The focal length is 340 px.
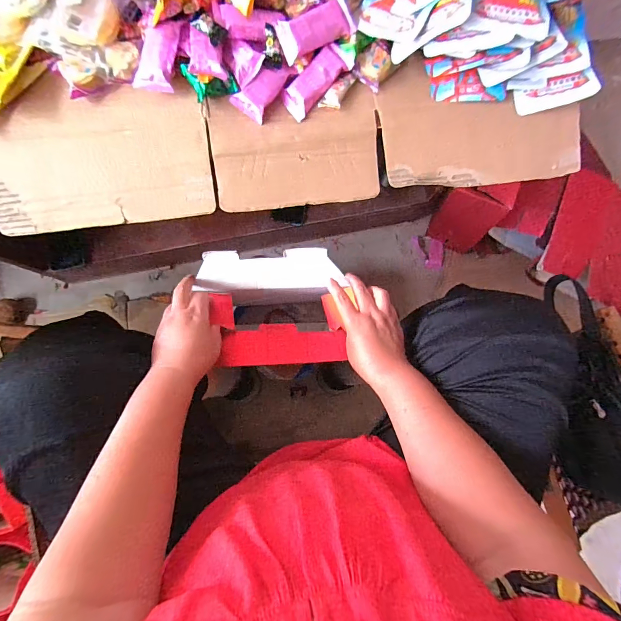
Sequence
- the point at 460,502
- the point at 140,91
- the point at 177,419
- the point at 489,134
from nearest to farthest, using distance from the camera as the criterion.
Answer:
1. the point at 460,502
2. the point at 177,419
3. the point at 140,91
4. the point at 489,134

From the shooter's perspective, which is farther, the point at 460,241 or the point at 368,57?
the point at 460,241

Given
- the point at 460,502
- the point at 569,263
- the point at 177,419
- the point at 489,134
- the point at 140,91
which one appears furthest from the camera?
the point at 569,263

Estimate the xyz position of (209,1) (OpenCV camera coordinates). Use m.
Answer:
(-0.119, -0.364, 0.399)

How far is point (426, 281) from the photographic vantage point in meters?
0.902

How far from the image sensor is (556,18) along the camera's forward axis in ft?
1.397

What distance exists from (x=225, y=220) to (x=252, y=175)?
356 millimetres

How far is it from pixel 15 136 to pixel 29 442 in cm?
36.3

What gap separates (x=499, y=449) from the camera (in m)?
0.386

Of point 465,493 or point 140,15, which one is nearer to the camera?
point 465,493

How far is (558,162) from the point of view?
471mm

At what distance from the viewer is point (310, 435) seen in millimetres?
716

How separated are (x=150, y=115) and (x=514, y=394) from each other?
55.3 centimetres

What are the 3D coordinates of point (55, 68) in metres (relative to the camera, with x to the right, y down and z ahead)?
(-0.309, -0.294, 0.410)

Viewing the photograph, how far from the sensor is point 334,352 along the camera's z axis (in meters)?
0.562

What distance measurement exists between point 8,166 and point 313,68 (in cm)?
39.9

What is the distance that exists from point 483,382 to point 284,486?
257 mm

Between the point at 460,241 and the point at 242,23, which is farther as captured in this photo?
the point at 460,241

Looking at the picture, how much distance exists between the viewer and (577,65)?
1.414 feet

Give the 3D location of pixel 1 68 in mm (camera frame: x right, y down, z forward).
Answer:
(-363, -285, 398)

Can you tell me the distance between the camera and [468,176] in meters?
0.463

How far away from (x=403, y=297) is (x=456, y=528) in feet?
2.145

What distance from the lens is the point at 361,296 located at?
484 mm
